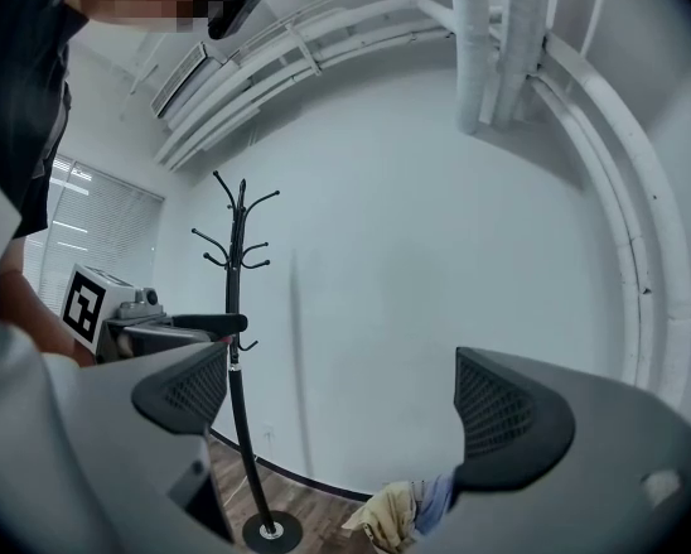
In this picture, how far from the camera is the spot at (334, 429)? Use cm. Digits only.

86.6

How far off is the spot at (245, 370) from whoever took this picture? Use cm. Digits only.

113.0

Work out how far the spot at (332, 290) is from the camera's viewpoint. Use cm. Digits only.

94.5

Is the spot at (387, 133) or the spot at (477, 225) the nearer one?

spot at (477, 225)

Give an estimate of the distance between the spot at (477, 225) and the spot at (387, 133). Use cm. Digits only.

71.2

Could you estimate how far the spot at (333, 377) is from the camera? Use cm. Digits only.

89.9

